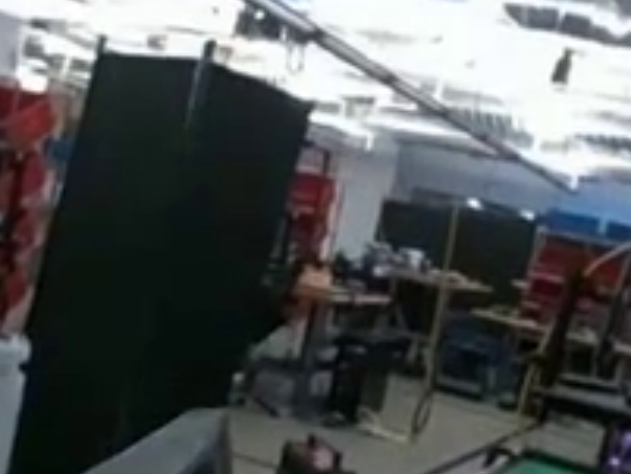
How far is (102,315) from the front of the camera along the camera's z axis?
3.25 meters

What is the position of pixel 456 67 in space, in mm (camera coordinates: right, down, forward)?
(822, -975, 5898)

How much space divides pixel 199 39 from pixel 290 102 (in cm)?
251.7

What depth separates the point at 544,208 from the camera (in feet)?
19.00

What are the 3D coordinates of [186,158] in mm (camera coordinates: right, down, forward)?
(-388, -236, 3150)

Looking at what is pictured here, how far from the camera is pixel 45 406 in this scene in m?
3.33

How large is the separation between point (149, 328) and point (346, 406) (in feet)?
9.98

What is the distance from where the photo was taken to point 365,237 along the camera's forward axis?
6.21m

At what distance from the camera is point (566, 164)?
5.68 metres

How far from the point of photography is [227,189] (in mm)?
3371

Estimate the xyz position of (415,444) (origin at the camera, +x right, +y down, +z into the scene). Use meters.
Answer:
(0.565, 1.160, 5.625)

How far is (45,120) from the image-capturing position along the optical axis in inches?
193.81

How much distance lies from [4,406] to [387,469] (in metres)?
2.95

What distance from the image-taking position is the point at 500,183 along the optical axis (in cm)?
588.9

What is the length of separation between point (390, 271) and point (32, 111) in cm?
230.4

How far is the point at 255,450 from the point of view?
17.455 feet
